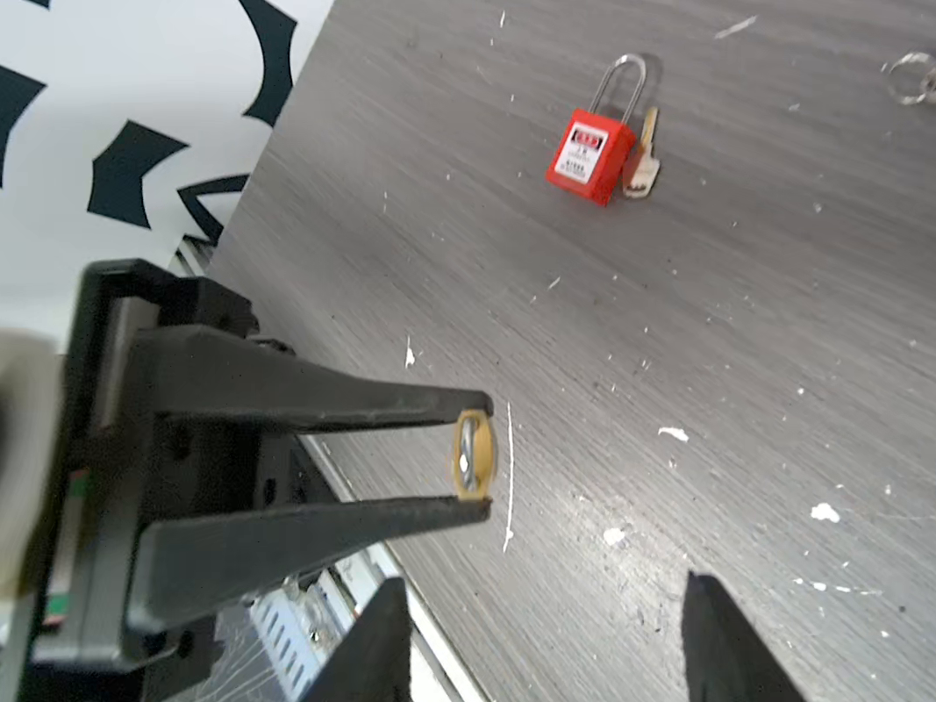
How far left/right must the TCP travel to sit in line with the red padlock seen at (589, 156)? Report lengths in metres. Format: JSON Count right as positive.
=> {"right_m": 0.03}
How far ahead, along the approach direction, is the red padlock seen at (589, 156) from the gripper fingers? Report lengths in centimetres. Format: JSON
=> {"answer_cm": 28}
